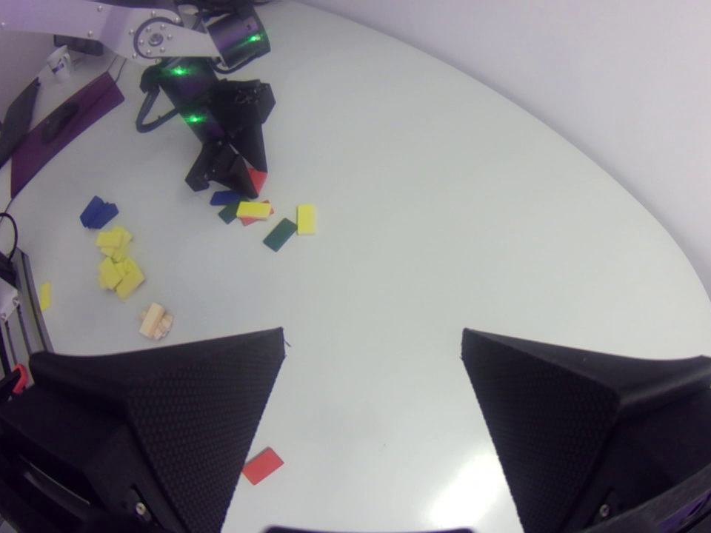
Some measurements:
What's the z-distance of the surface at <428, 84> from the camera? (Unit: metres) Its depth is about 0.559 m.
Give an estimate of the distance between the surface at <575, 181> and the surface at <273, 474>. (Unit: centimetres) About 60.3 cm apart.
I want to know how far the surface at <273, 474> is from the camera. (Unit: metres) Looks like 0.287 m.
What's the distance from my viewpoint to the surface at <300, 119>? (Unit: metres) Roughly 0.499 m.
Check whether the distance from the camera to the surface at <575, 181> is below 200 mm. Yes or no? no
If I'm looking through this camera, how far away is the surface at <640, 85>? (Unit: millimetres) Somewhere near 352 mm.
